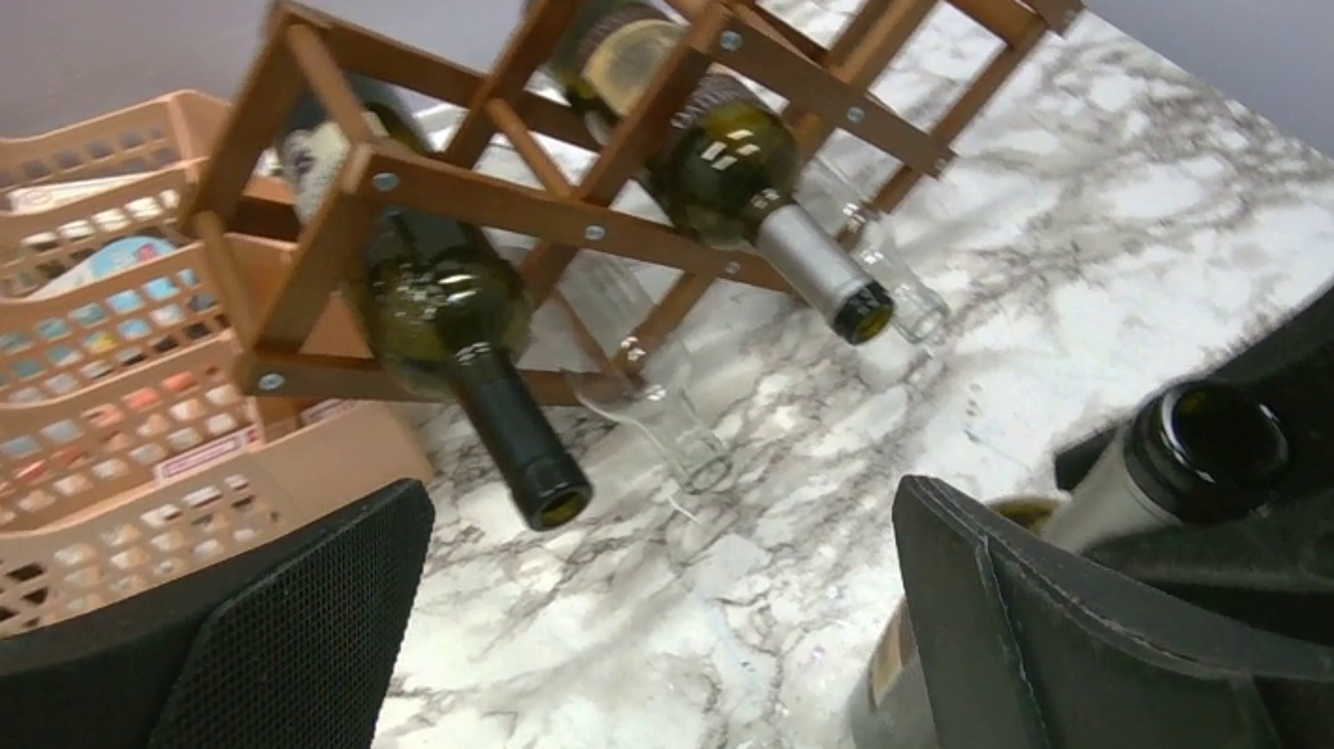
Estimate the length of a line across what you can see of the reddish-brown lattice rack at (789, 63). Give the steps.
Actual size ≈ 46.1 cm
Edges: (193, 233), (1037, 41)
Apparent size = √((1037 − 193)² + (233 − 41)²) = 866 px
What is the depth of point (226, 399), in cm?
47.5
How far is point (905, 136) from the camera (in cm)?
46.3
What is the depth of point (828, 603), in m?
0.435
